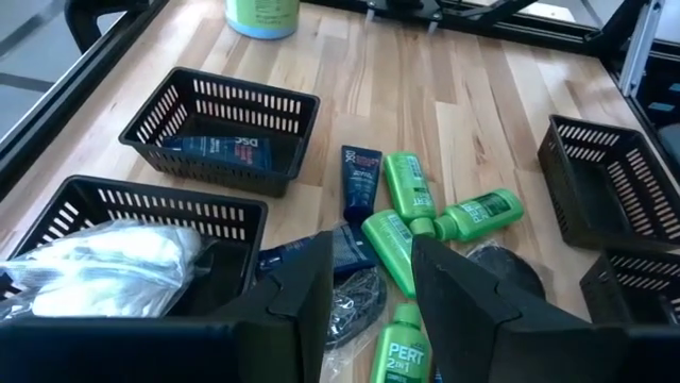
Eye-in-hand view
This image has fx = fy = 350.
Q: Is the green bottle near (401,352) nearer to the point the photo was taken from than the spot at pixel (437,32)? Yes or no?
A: yes
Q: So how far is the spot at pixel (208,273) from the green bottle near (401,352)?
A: 16.4 centimetres
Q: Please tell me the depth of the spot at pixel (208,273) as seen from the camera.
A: 28.4 centimetres
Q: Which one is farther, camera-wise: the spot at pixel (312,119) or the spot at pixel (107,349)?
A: the spot at pixel (312,119)
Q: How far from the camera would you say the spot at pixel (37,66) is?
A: 159.9 centimetres
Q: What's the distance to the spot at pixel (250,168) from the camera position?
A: 30.4 centimetres
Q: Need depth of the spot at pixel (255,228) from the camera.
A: 28.6 centimetres
